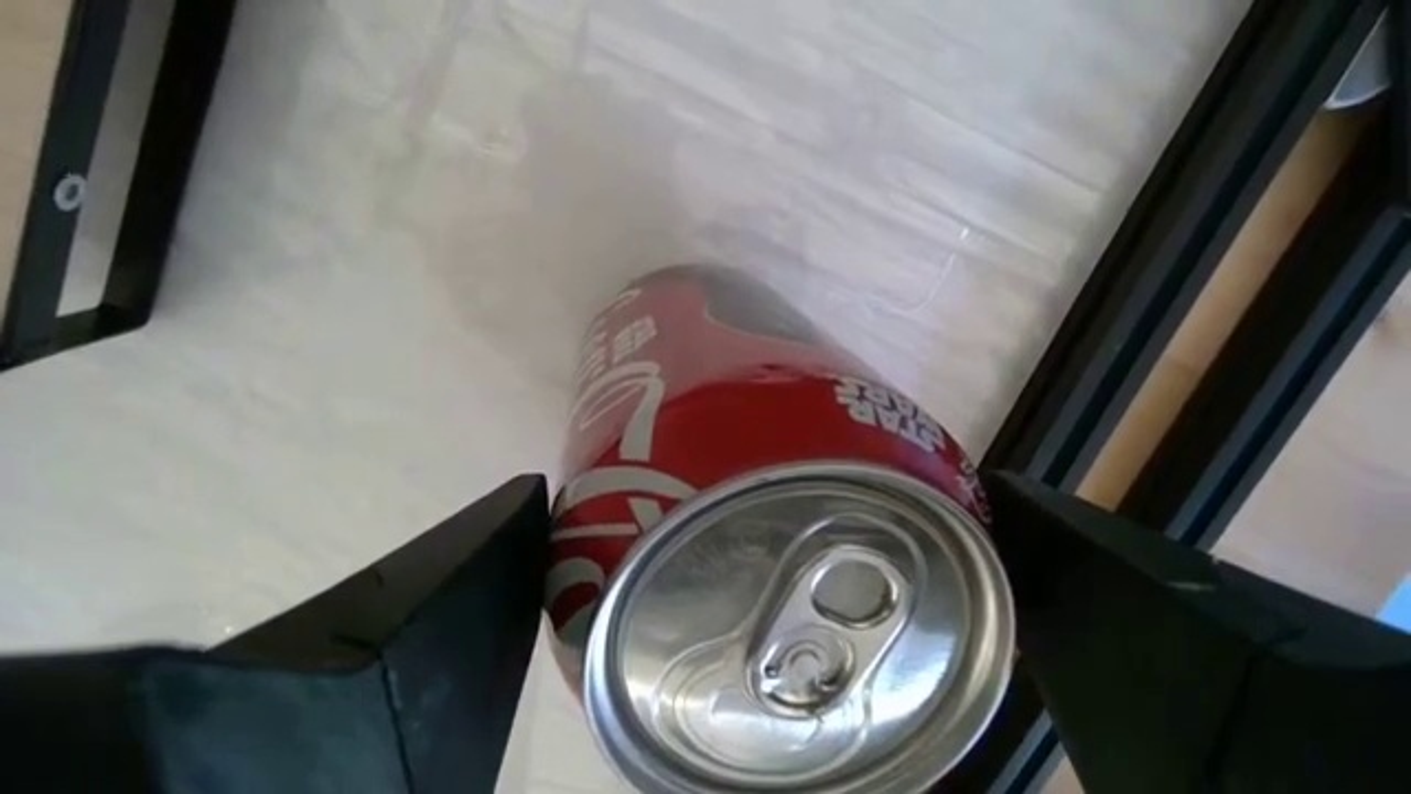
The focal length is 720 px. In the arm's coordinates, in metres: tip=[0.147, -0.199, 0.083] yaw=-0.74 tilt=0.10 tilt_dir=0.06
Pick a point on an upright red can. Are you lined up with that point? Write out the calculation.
Upright red can: at (761, 530)
Where the gripper would land: (772, 517)
Error right in the picture ~ -0.005 m
Error up in the picture ~ 0.009 m
Picture right, in the arm's axes = (cos(yaw), sin(yaw)) = (cos(-0.74), sin(-0.74)) = (0.738, -0.674)
Picture up, in the arm's axes = (-sin(yaw), cos(yaw)) = (0.674, 0.738)
Move = error right * picture right + error up * picture up = -0.005 * (0.738, -0.674) + 0.009 * (0.674, 0.738) = (0.002, 0.010) m
Goal = tip + move = (0.147, -0.199) + (0.002, 0.010) = (0.149, -0.189) m
Length of the move = sqrt(0.002**2 + 0.010**2) = 0.010 m
Lined up (within 0.02 m)? 0.010 < 0.02, so yes
